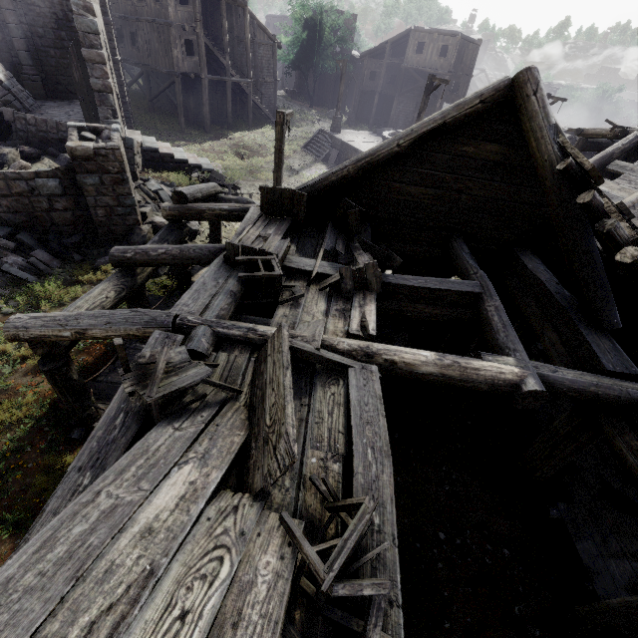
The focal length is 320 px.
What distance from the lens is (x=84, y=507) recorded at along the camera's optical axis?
1.99m

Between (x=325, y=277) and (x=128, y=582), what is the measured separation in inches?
191

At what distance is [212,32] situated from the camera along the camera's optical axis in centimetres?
2652

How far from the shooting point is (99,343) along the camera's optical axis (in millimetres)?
7867

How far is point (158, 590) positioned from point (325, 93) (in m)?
59.0

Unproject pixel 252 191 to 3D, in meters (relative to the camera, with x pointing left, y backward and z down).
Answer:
(3.73, -17.97, -7.16)

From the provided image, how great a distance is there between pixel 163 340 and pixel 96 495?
209 cm

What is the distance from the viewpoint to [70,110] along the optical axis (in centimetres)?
1941

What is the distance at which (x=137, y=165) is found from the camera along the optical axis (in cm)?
1418

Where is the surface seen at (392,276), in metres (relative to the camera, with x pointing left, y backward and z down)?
(-1.37, -5.98, -0.79)

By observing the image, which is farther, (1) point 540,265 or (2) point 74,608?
(1) point 540,265

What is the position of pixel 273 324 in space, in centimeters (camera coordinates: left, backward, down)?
(67, -472, 8)

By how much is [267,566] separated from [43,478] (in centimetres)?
562

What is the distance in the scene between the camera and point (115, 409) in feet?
10.4

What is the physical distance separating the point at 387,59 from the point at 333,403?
43299 millimetres

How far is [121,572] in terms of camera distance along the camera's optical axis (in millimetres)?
1750

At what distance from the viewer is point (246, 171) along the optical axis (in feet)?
67.6

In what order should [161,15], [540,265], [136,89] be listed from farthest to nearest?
1. [136,89]
2. [161,15]
3. [540,265]

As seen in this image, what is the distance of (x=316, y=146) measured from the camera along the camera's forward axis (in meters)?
26.4

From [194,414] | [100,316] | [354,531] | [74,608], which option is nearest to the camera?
[74,608]

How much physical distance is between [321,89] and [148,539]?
193 ft

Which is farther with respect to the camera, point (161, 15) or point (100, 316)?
point (161, 15)

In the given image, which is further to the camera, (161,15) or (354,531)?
(161,15)
